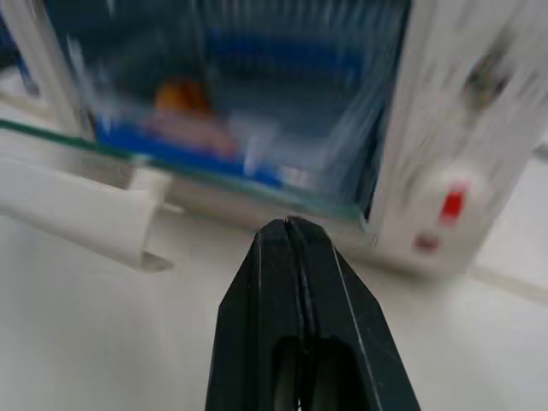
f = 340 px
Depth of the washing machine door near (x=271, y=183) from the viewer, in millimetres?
Not in frame.

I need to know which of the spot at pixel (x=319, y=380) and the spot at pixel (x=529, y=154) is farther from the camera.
The spot at pixel (x=529, y=154).

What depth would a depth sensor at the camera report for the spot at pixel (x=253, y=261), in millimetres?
74 millimetres.

